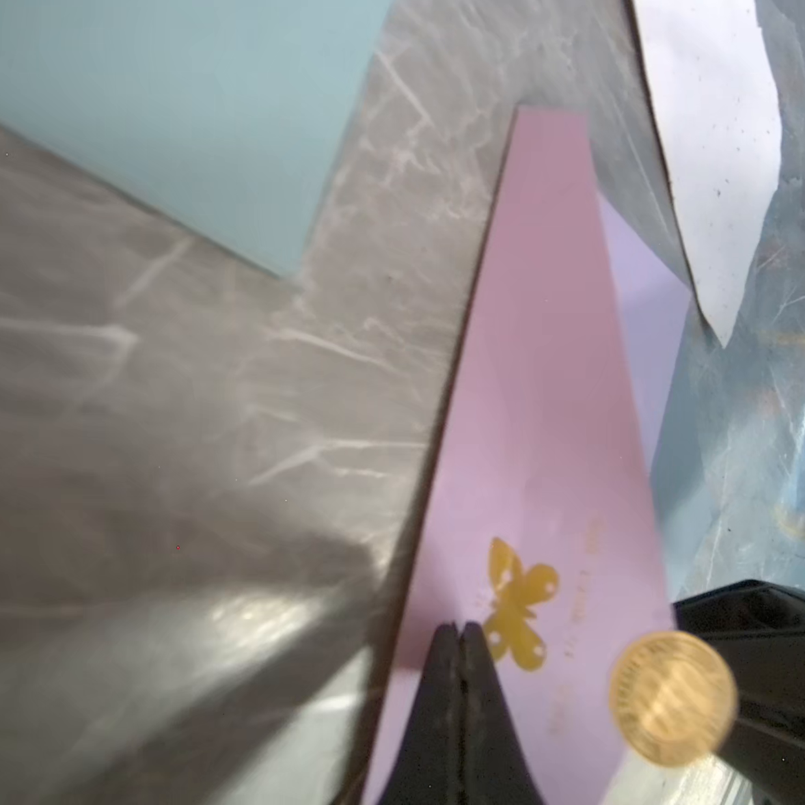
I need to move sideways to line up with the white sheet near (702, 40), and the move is 10 centimeters to the right.
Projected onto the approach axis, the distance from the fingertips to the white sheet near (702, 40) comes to 16 centimeters.
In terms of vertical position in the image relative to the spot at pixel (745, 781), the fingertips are further up.
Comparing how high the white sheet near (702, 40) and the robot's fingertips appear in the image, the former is higher.
